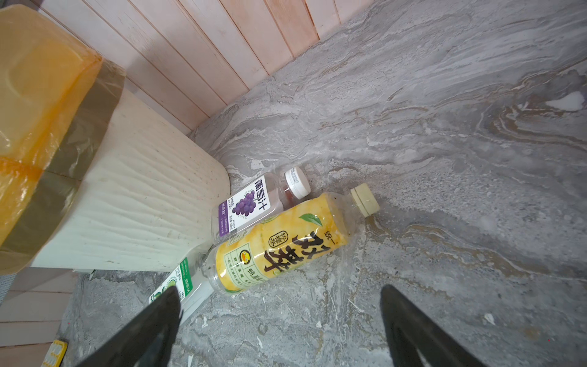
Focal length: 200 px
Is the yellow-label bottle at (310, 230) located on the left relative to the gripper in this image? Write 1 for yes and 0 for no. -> 0
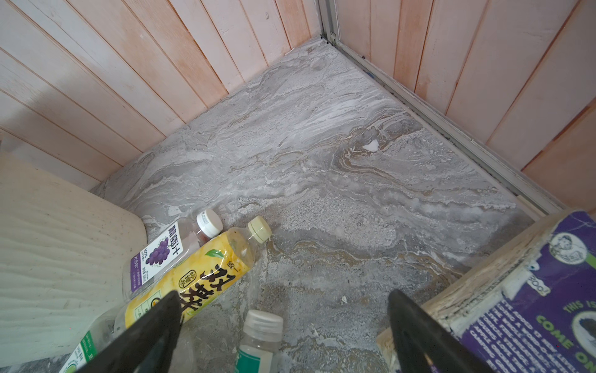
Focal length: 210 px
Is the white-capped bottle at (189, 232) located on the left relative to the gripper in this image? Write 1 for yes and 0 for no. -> 1
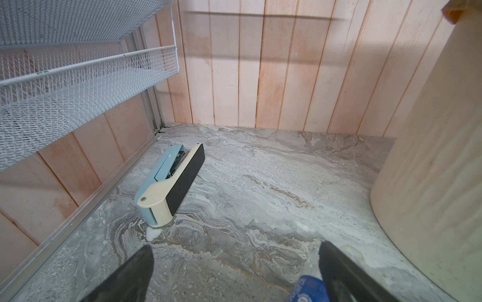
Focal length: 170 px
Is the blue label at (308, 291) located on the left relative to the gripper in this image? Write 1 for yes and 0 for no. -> 0
